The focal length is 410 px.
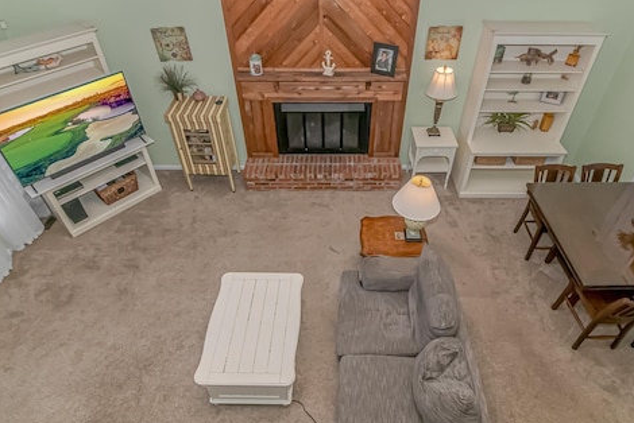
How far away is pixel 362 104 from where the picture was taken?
16.4 ft

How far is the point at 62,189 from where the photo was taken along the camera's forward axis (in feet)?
15.8

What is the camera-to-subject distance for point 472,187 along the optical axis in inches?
208

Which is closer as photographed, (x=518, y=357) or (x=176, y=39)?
(x=518, y=357)

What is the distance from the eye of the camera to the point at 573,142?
536cm

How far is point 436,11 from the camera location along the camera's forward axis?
4269mm

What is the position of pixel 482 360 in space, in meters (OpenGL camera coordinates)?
(1.49, -1.34, -3.64)

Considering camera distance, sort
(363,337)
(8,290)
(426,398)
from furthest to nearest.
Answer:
(8,290)
(363,337)
(426,398)

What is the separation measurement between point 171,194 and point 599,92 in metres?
5.58

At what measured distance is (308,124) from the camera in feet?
17.5

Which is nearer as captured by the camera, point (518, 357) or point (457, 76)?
point (518, 357)

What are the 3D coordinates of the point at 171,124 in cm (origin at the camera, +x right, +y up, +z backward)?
(-168, 102, -478)

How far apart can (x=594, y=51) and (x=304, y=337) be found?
4.18m

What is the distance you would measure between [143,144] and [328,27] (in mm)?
2629

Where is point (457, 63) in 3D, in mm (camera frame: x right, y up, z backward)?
(1670, 1747, -4677)

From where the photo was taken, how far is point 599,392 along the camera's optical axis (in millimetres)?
3372

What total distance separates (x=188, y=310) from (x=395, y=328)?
2.09m

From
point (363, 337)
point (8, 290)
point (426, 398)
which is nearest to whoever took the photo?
point (426, 398)

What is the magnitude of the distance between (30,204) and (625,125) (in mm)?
6998

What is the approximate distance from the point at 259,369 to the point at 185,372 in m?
0.91

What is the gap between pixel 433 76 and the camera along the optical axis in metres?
4.64

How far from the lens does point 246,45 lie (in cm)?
462

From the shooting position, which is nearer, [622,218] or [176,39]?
[622,218]
